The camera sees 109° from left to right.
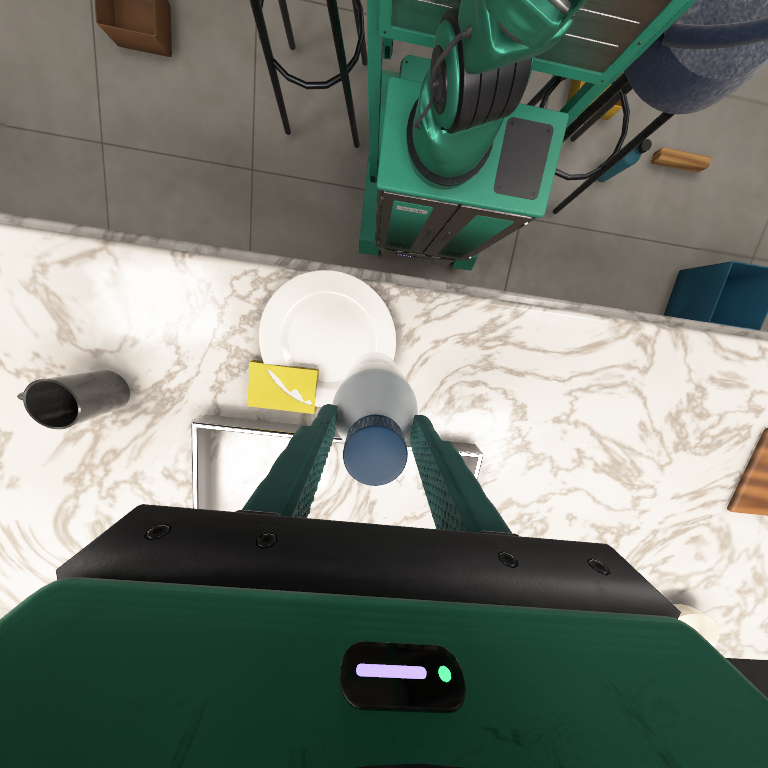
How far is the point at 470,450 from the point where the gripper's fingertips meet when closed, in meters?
0.418

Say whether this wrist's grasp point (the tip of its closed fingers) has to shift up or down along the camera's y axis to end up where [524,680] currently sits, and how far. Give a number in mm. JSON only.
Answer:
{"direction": "down", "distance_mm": 16}

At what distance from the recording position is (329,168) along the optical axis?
4.138 ft

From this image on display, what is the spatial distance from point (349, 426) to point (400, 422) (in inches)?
1.32

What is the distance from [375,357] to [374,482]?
18.1cm

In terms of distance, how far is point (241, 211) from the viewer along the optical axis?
128.4 cm

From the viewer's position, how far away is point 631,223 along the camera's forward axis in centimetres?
137.7

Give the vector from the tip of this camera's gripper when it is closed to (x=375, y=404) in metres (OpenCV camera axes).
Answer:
(0.002, -0.018, -0.031)

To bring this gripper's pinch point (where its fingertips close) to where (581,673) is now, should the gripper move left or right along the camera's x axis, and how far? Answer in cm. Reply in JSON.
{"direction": "right", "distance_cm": 4.0}

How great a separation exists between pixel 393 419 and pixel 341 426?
0.043 meters

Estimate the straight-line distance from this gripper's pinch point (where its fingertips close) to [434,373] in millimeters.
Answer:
375

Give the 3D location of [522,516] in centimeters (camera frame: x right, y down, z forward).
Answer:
(33.2, 31.8, 65.0)

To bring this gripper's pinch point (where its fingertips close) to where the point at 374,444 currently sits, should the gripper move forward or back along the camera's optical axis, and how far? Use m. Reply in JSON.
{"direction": "back", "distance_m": 0.067}

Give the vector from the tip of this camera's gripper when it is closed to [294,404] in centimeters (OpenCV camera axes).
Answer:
(-17.1, 1.0, 33.3)

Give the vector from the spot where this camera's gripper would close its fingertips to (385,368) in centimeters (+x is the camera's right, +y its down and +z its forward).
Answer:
(0.9, -4.4, 1.6)

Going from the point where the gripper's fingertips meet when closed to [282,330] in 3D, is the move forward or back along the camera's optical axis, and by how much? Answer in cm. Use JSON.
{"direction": "forward", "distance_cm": 30.6}

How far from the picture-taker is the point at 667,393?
595 mm

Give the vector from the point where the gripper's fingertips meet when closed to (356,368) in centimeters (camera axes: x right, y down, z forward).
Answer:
(-1.8, -4.5, 3.9)

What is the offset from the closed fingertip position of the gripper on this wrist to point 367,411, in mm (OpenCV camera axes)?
(-3, -14, -35)

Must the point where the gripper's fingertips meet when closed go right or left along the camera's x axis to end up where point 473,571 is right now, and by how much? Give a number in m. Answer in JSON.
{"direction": "right", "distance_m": 0.028}
